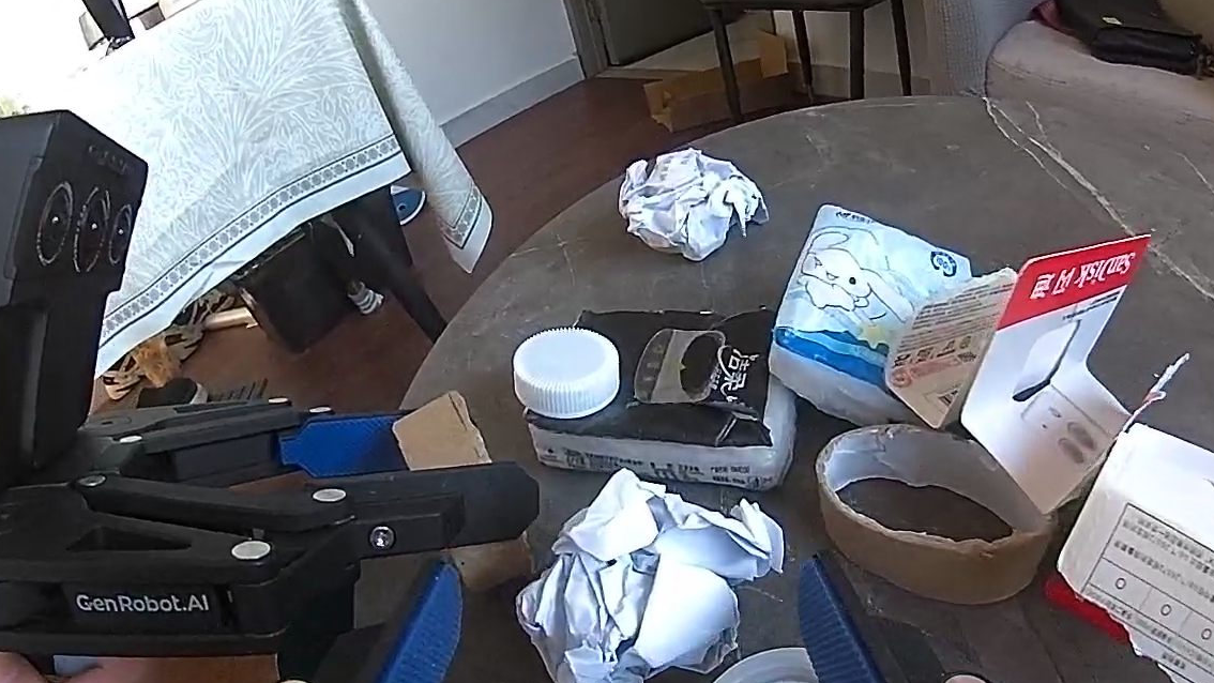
From the camera's view, does putting your hand on the left side of the tissue pack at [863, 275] and pushing move the tissue pack toward the white lid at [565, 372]?
Answer: No.
Which of the image's two halves, right or left, should you print if you want the tissue pack out of the print?
Answer: Left.
